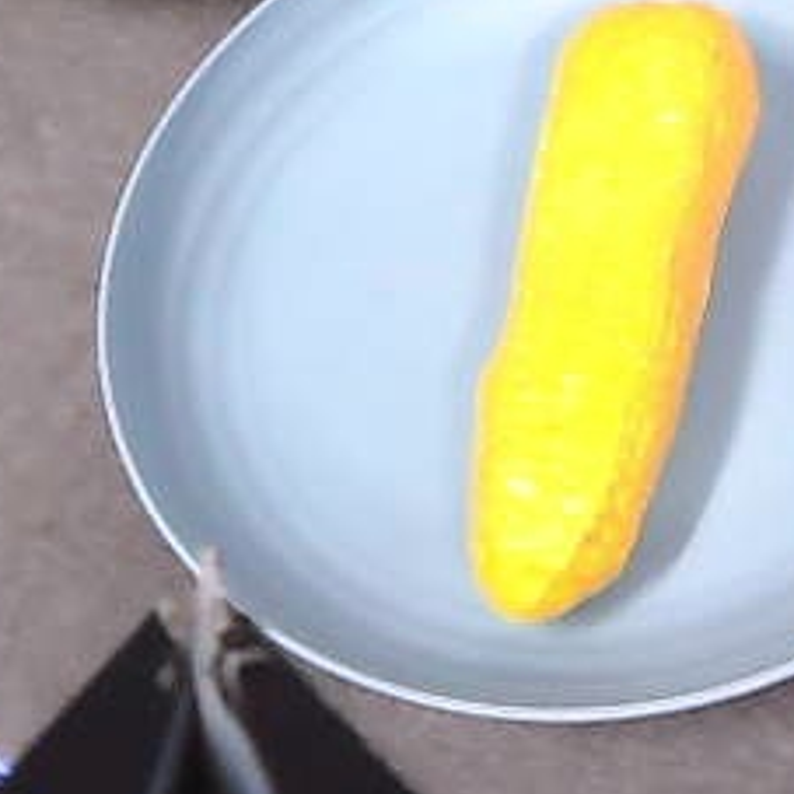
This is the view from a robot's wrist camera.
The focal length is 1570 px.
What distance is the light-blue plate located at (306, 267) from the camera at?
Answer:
~36.1 cm
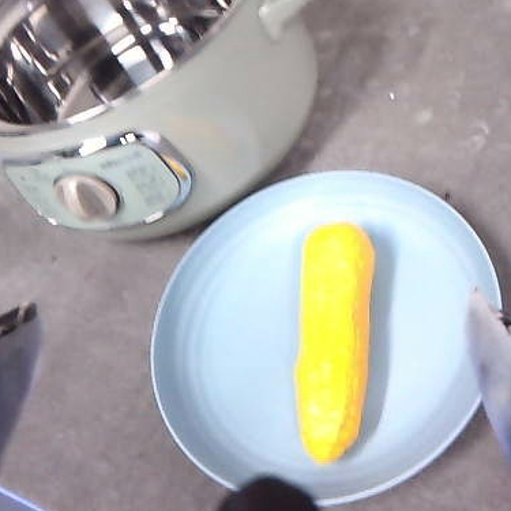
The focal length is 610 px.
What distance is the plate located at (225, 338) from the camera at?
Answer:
~37.7 cm
